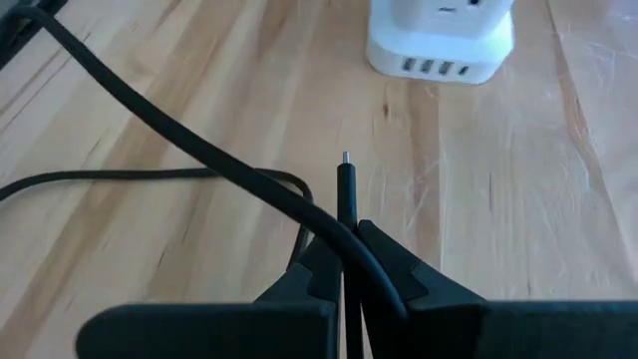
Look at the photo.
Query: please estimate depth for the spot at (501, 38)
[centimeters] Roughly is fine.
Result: Approximately 19 centimeters.
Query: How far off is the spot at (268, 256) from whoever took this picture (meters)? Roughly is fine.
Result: Roughly 0.15 meters from the viewpoint.
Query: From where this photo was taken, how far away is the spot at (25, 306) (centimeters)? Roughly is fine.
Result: It's about 14 centimeters away.
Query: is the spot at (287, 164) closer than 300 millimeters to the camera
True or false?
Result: True.
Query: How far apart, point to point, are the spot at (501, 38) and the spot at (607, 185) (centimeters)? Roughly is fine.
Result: Looks like 10 centimeters.
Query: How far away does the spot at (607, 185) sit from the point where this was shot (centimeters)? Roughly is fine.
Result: It's 17 centimeters away.
